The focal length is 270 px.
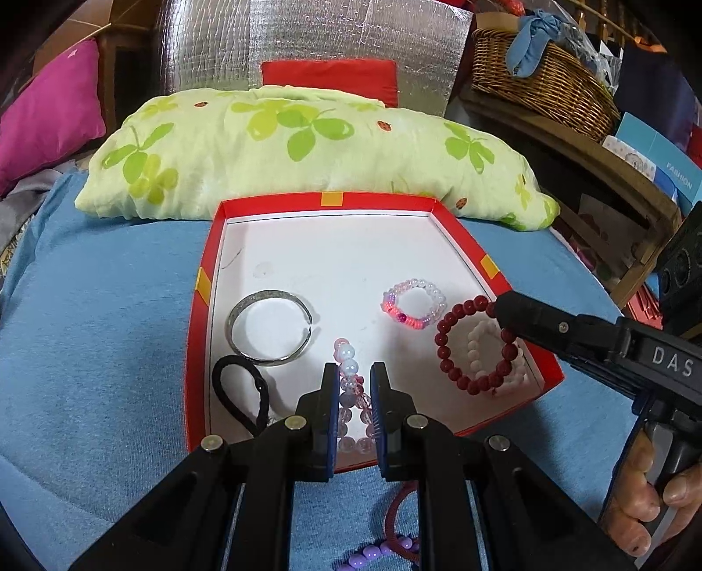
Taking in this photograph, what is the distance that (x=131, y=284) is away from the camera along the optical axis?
0.658 feet

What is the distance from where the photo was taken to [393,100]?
66.1 cm

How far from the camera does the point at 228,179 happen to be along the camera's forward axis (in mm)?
253

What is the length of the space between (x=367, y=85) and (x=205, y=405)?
85.9cm

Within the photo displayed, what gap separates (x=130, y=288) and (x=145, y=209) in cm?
11.2

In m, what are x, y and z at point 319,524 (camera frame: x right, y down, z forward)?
(-0.017, 0.124, 0.112)

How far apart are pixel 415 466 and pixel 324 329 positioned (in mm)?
140

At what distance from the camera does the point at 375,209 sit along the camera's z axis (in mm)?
316

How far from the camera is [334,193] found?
0.29 metres

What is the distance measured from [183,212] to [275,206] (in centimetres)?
11.4

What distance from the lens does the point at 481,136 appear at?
0.34m

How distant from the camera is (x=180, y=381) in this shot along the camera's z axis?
15.5 cm

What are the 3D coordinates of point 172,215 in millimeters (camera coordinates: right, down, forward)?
(-215, -104, 261)

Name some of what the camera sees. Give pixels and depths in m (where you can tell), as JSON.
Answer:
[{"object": "red box", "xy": [200, 308], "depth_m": 0.172}, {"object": "white bead bracelet", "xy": [473, 341]}, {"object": "green clover pillow", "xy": [307, 149], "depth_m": 0.262}, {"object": "pale pink bead bracelet", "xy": [349, 365]}, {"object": "maroon ring", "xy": [391, 517]}, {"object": "black hair tie", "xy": [218, 387]}]

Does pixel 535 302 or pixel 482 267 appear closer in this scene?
pixel 535 302

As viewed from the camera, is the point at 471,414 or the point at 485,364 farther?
the point at 485,364

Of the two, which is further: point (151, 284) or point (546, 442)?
point (151, 284)

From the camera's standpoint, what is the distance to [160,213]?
10.01 inches
